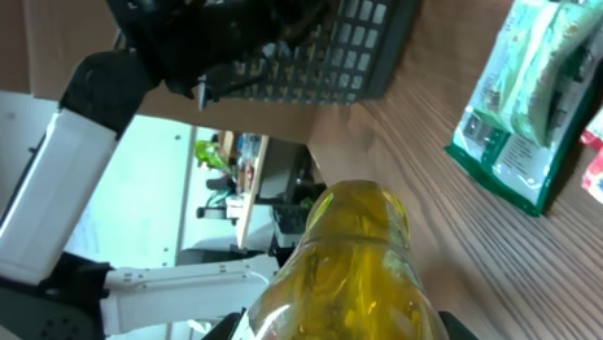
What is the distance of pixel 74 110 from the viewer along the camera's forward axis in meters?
0.391

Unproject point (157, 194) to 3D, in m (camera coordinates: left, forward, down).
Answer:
(0.934, 2.848, 0.158)

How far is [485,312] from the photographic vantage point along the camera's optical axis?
1.302 ft

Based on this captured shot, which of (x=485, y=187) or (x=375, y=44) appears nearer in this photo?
(x=485, y=187)

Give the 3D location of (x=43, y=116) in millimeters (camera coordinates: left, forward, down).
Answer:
(1419, 2460, -297)

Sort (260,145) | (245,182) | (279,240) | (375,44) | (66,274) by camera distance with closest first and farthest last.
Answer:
1. (66,274)
2. (375,44)
3. (260,145)
4. (245,182)
5. (279,240)

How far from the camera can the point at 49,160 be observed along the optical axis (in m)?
0.401

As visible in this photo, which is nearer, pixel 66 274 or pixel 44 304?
pixel 44 304

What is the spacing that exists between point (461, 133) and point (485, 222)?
0.098 metres

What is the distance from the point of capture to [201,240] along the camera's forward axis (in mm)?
3094

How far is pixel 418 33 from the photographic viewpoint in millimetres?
589

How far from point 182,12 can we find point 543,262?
1.278 feet

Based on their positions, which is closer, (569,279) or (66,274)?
(569,279)

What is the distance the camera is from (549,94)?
0.323 metres

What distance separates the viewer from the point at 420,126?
0.552 m

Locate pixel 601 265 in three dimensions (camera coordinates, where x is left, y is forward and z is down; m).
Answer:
(-0.221, 0.287, 0.070)

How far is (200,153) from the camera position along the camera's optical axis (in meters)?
2.612

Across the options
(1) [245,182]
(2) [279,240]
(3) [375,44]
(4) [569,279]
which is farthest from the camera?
(2) [279,240]

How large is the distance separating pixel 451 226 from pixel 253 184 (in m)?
1.833

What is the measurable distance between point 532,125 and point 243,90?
406 millimetres

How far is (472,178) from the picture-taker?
440 millimetres

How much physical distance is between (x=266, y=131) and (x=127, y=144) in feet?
6.189

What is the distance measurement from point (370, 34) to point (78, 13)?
0.601m
